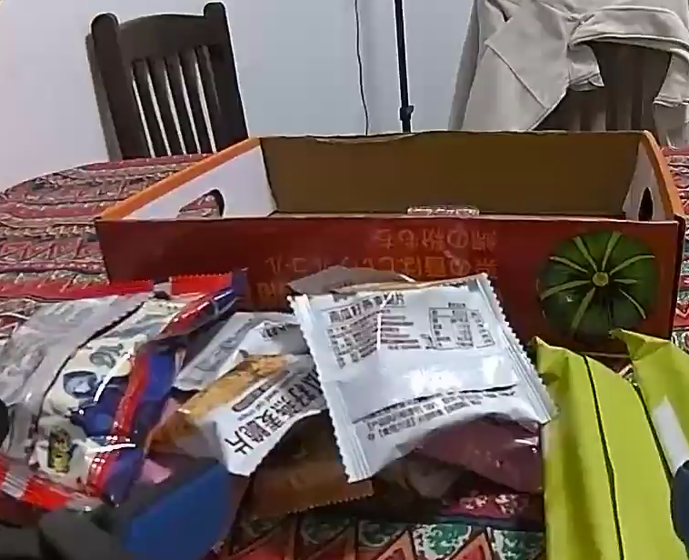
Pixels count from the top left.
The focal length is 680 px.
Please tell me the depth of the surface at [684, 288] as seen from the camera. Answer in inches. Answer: 14.4 in.
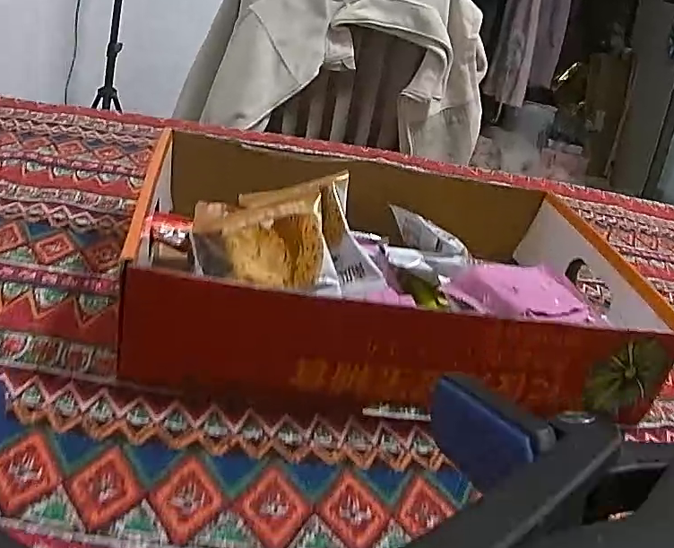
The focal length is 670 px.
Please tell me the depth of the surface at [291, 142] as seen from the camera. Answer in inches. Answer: 29.5 in.
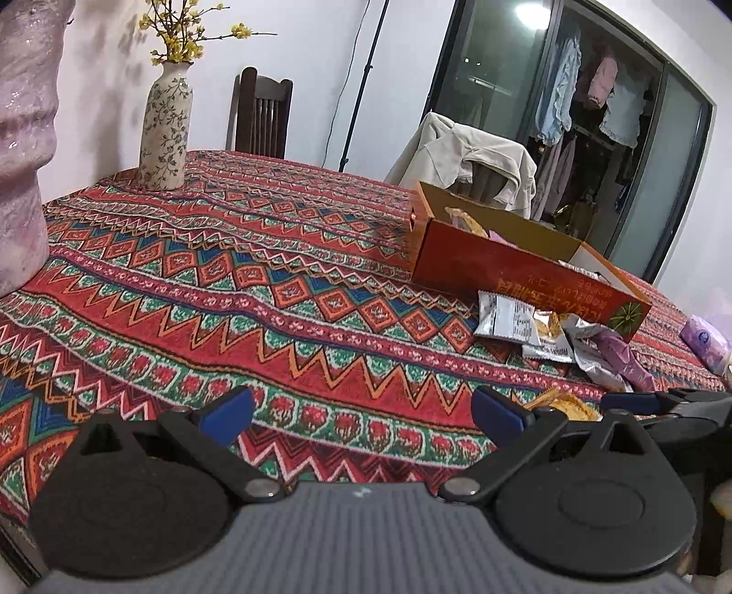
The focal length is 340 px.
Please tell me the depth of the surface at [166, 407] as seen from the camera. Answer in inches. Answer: 6.0 in.
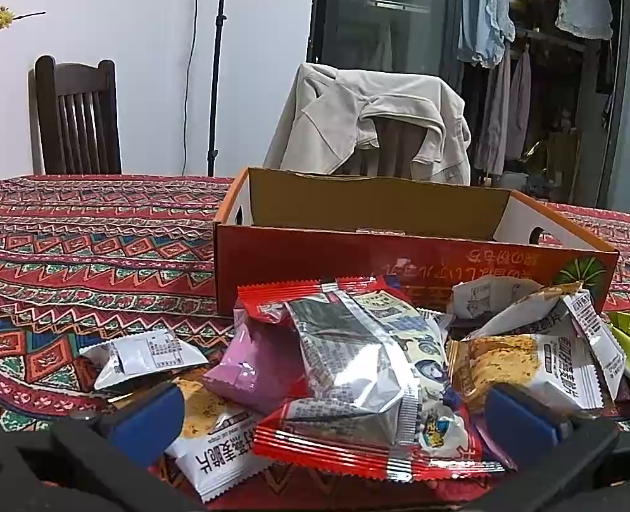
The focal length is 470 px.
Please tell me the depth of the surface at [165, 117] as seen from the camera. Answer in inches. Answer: 64.6 in.
